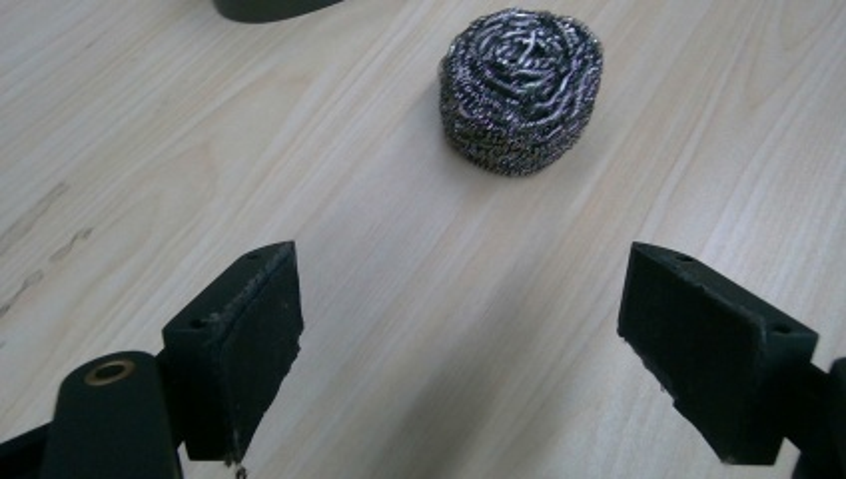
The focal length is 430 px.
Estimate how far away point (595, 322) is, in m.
0.15
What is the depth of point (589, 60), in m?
0.15
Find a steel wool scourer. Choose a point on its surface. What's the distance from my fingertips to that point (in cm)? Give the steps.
Where the fingertips would meet: pixel (460, 268), depth ≈ 11.4 cm
Steel wool scourer: pixel (521, 90), depth ≈ 14.2 cm
Forward = object depth - fingertip depth = 14.2 - 11.4 = 2.8 cm
Right of the fingertips ≈ 2.3 cm
Down from the fingertips ≈ -5.6 cm
Distance = √(forward² + right² + down²) = √(2.8² + 2.3² + (-5.6)²) = 6.7 cm
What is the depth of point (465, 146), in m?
0.17
